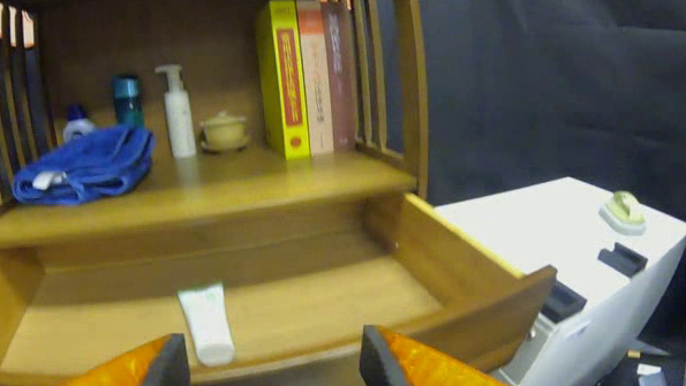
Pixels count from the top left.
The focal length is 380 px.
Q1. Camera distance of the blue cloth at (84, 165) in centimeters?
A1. About 44.4 centimetres.

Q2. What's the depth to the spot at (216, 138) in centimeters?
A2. About 65.6 centimetres.

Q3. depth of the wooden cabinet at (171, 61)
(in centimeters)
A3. About 63.8 centimetres.

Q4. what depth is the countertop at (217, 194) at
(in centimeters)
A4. About 48.9 centimetres.

